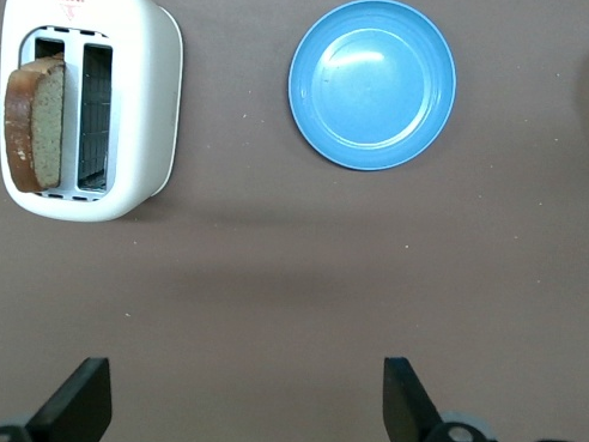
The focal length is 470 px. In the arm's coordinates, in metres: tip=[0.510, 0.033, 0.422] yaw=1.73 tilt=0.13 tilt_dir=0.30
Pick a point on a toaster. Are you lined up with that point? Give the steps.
Toaster: pixel (119, 40)
Where the gripper would land: (263, 168)
Offset right in the picture: about -0.118 m
Offset up in the picture: about 0.142 m
Picture right, in the arm's axes = (cos(yaw), sin(yaw)) = (cos(1.73), sin(1.73)) = (-0.159, 0.987)
Picture up, in the arm's axes = (-sin(yaw), cos(yaw)) = (-0.987, -0.159)
Move = offset right * picture right + offset up * picture up = -0.118 * (-0.159, 0.987) + 0.142 * (-0.987, -0.159) = (-0.121, -0.139) m
Goal = tip + move = (0.510, 0.033) + (-0.121, -0.139) = (0.389, -0.106) m
Length of the move = sqrt((-0.121)^2 + (-0.139)^2) = 0.184 m
Lined up (within 0.02 m)? 0.184 >= 0.02, so no
